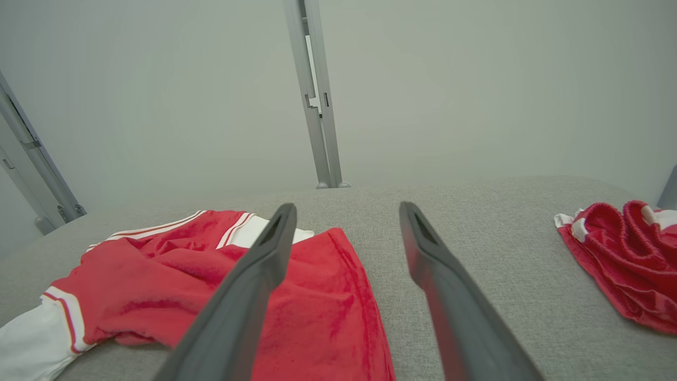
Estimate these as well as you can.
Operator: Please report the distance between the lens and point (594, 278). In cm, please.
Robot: Point (594, 278) sits about 23cm away.
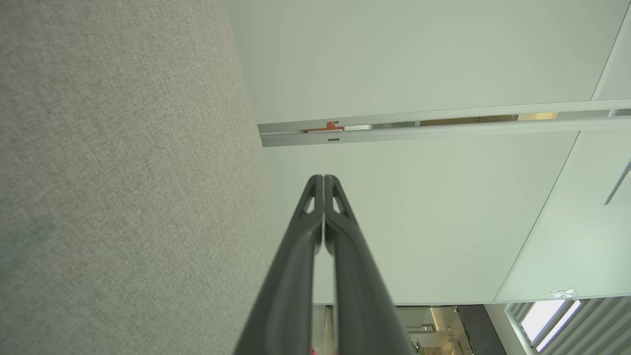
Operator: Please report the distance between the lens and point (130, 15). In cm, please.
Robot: Point (130, 15) sits about 16cm away.
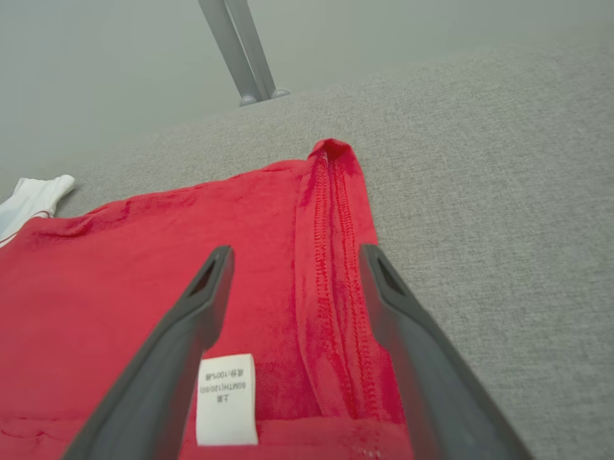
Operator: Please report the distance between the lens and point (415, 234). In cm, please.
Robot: Point (415, 234) sits about 17cm away.
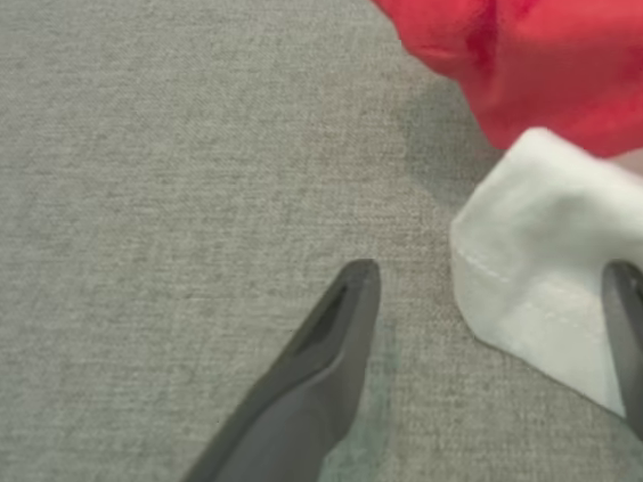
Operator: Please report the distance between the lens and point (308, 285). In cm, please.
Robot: Point (308, 285) sits about 12cm away.
